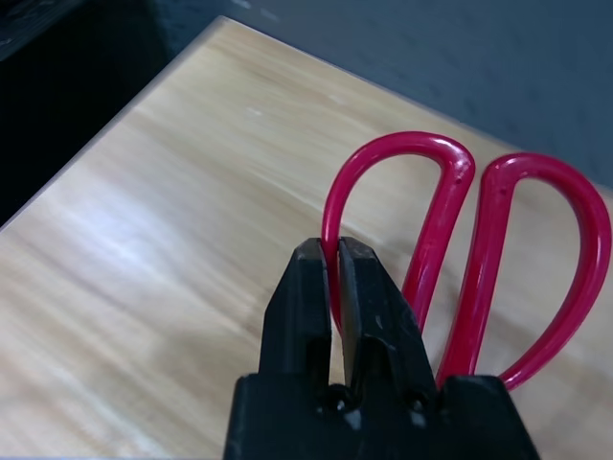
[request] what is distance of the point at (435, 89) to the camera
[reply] Roughly 22.1 cm from the viewpoint.
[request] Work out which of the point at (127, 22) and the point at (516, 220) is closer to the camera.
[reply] Pretty sure it's the point at (516, 220).
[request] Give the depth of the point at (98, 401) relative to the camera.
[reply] Around 16.5 cm.
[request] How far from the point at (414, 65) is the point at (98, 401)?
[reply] Around 23.6 cm, point to point.
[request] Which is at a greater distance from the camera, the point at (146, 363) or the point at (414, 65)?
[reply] Probably the point at (414, 65).
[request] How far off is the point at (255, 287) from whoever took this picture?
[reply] Its depth is about 18.7 cm.
